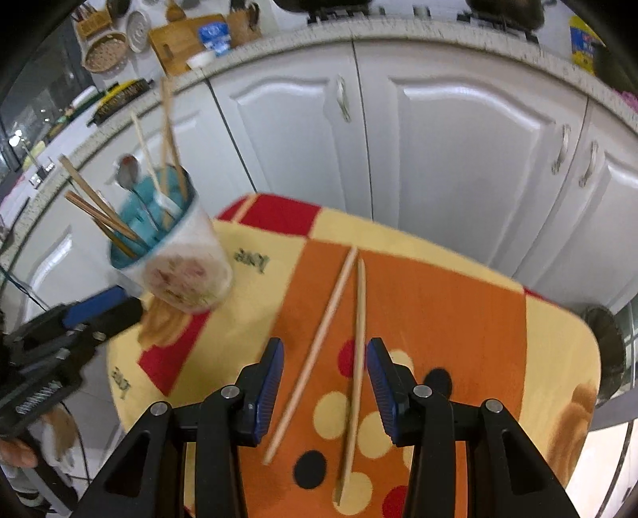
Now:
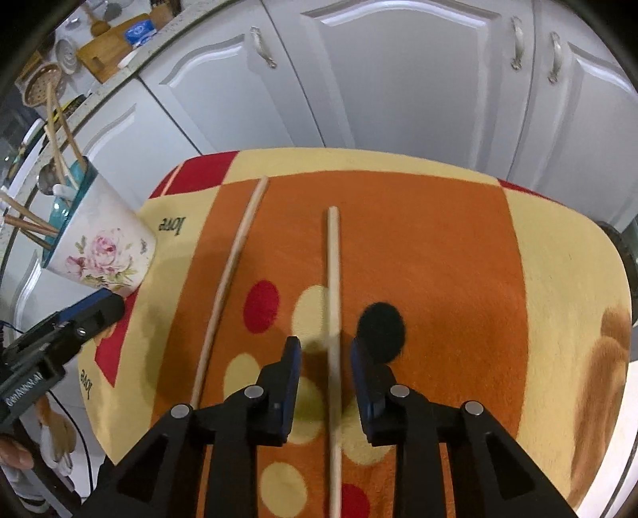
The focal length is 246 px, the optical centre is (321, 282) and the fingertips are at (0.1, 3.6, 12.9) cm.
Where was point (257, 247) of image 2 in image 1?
[349, 309]
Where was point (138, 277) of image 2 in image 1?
[213, 301]
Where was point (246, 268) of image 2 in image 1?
[341, 325]
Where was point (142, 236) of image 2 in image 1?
[225, 265]
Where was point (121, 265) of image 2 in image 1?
[205, 289]
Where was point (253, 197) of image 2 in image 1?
[346, 265]
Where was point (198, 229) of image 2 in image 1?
[285, 275]
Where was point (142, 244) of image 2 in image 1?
[225, 273]
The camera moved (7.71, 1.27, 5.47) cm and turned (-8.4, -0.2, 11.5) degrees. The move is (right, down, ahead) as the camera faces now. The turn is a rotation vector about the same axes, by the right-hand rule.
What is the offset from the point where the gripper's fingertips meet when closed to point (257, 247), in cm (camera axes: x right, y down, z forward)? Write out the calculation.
Match in image 1: (349, 309)
Lens distortion: small
Corrected for the turn = (349, 309) rotated by (8.4, 0.2, -11.5) degrees = (351, 267)
Disparity in x = 351 - 257 = 94 px
Pixels from centre = 351 - 321 = 30 px
Depth = (focal length · move right - pixels from centre · move ahead) / disparity = (246 · 7.71 - 30 · 5.47) / 94 = (1896.66 - 164.1) / 94 = 1732.56 / 94 = 18.4 cm
Right of the camera = (x - centre x) · depth / focal length = (257 - 321) · 18.4 / 246 = -4.8 cm
Down from the camera = (y - centre y) · depth / focal length = (247 - 282) · 18.4 / 246 = -2.6 cm
Offset = (right, down, depth) - fingertips = (-4.8, -2.6, 18.4) - (0.1, 3.6, 12.9) = (-4.9, -6.2, 5.5) cm
Between the fingers? no
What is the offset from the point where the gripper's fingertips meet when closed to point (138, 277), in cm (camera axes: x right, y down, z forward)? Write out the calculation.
Match in image 1: (213, 301)
Lens distortion: too large to triangulate
Estimated depth ≈ 21.4 cm
Right of the camera ≈ -19.9 cm
Down from the camera ≈ -0.6 cm
Offset = (right, down, depth) - fingertips = (-19.9, -0.6, 21.4) - (0.1, 3.6, 12.9) = (-20.0, -4.2, 8.5) cm
Between the fingers? no
